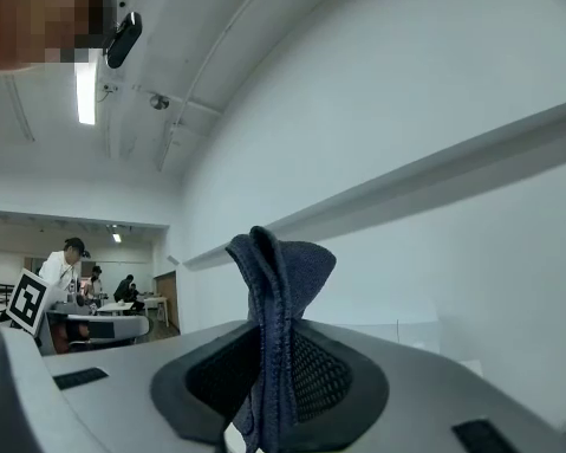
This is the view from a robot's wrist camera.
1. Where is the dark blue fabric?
Between the gripper's jaws
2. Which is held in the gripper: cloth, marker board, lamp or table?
Cloth
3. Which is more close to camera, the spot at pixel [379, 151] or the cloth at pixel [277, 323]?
cloth at pixel [277, 323]
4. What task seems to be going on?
Picking up or moving a cloth
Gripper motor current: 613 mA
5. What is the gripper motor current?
The gripper motor current is 613 mA.
